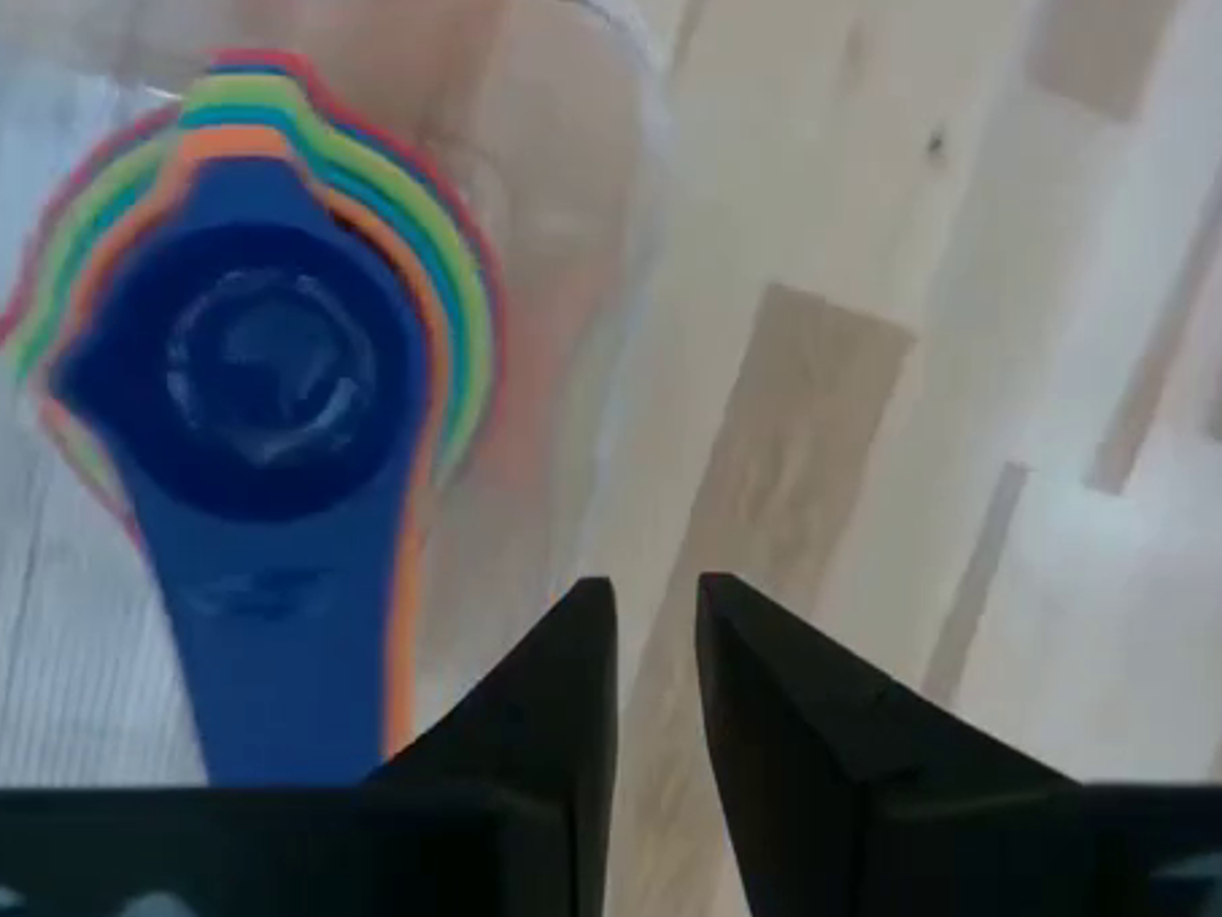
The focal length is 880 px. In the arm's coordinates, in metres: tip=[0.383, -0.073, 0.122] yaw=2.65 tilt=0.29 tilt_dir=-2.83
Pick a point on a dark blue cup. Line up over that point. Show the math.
Dark blue cup: pixel (254, 373)
Where the gripper would land: (516, 470)
Gap right in the picture ~ -0.054 m
Gap up in the picture ~ 0.029 m
Picture right, in the arm's axes = (cos(yaw), sin(yaw)) = (cos(2.65), sin(2.65)) = (-0.882, 0.472)
Picture up, in the arm's axes = (-sin(yaw), cos(yaw)) = (-0.472, -0.882)
Move = gap right * picture right + gap up * picture up = -0.054 * (-0.882, 0.472) + 0.029 * (-0.472, -0.882) = (0.034, -0.051) m
New position = tip + move = (0.383, -0.073) + (0.034, -0.051) = (0.417, -0.124) m
Distance to move = sqrt(0.034**2 + (-0.051)**2) = 0.061 m
Lined up to begin with (within 0.02 m)? 0.061 >= 0.02, so no
